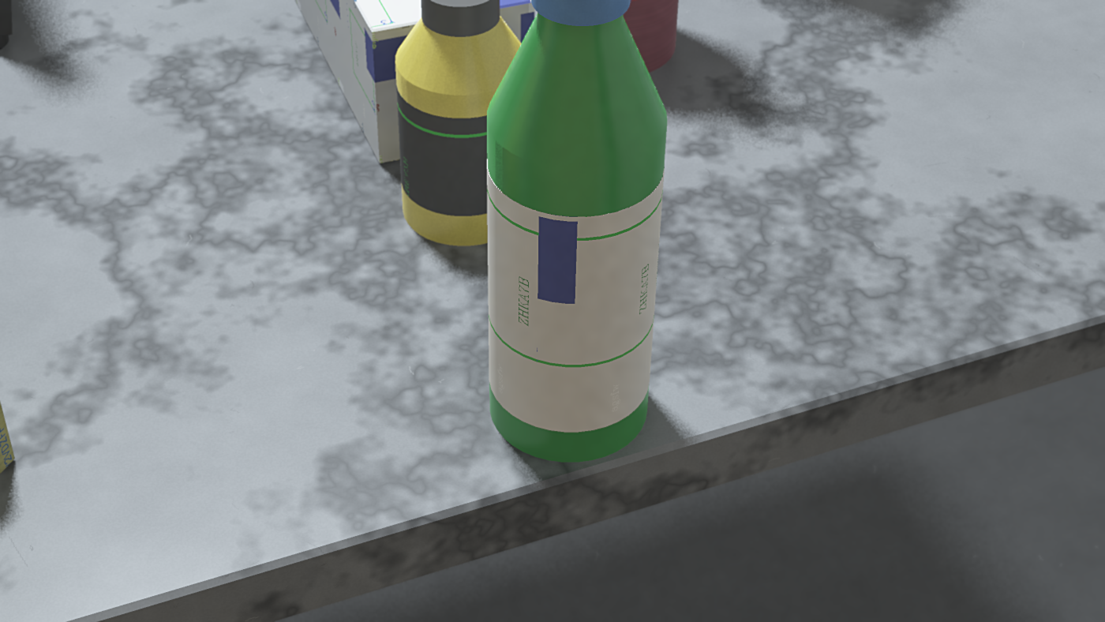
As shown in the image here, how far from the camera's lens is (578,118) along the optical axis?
0.541 metres

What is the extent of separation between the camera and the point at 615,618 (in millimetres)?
1667

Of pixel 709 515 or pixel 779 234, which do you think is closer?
pixel 779 234

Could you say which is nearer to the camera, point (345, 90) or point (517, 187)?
point (517, 187)

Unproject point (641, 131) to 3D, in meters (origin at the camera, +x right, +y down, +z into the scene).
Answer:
(0.027, -0.055, 0.551)

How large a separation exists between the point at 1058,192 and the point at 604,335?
0.260m

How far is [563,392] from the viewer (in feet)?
1.991

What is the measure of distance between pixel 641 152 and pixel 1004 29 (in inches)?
14.29

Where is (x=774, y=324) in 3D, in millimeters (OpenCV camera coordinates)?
(85, 5, 687)

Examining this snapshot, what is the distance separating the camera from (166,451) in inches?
24.79

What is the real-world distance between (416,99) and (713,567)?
1.105 m

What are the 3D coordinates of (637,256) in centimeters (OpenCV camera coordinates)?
(2.7, -1.8, 57.9)

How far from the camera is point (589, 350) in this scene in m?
0.595

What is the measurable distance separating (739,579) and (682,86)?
971 mm

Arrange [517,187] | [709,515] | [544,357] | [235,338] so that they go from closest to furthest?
[517,187] < [544,357] < [235,338] < [709,515]

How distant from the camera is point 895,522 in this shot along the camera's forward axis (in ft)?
5.788

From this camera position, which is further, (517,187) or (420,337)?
(420,337)

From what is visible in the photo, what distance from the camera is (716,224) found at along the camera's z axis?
73.3 cm

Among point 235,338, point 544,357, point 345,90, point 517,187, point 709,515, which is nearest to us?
point 517,187

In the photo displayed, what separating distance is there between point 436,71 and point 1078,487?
4.253ft

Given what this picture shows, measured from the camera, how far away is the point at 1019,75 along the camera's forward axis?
0.821 metres

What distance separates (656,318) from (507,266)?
119 millimetres

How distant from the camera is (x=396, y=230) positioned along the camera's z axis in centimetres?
72.7
